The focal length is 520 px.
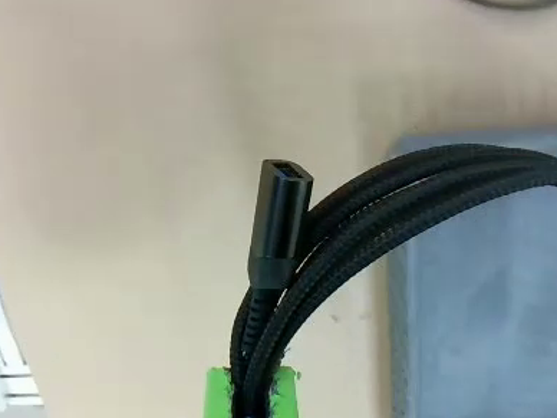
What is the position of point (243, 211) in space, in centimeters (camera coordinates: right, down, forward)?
(-2.4, 0.2, 35.5)

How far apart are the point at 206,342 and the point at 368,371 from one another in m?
0.129

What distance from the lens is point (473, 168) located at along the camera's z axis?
0.122 meters

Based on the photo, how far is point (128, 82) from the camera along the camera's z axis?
0.332 m

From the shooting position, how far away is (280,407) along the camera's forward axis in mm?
122

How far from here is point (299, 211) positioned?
120 millimetres

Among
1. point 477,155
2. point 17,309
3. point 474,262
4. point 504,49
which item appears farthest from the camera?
point 17,309

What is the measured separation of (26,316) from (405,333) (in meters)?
0.297

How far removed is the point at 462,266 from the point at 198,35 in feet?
0.792

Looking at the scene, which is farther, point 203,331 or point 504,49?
point 203,331

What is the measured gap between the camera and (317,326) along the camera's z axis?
37.9 centimetres

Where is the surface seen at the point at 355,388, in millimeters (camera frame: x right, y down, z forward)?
(62, 142, 394)

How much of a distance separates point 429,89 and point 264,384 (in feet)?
0.837

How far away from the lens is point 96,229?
361mm

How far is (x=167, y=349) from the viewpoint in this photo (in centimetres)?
38.7

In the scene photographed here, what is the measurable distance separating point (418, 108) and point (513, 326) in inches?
7.25

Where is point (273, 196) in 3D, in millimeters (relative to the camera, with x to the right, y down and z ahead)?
(-1, -3, 118)

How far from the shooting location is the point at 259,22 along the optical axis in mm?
320

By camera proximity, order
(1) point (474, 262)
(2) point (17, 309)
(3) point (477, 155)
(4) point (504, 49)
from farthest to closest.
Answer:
(2) point (17, 309) → (1) point (474, 262) → (4) point (504, 49) → (3) point (477, 155)

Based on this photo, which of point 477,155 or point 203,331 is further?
point 203,331

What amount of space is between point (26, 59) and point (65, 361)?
0.242m

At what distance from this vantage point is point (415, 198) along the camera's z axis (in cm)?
12.3

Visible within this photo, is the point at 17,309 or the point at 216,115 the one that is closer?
the point at 216,115
